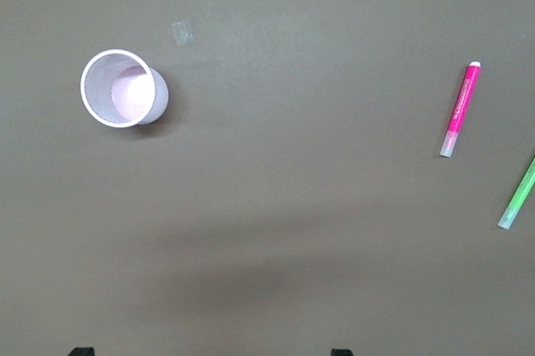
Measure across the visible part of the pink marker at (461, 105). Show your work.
True size ~ 13.0 cm
Edges: (445, 156), (476, 62)
Size in pixels = sqrt((476 - 445)**2 + (156 - 62)**2) = 99 px
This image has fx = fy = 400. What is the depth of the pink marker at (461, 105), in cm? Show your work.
Depth = focal length * true size / size in pixels = 400 * 13.0 / 99 = 52.5 cm
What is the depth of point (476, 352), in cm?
64.3
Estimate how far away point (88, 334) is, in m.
0.654
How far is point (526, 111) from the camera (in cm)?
54.9
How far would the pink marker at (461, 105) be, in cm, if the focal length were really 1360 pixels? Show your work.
Depth = focal length * true size / size in pixels = 1360 * 13.0 / 99 = 178.6 cm
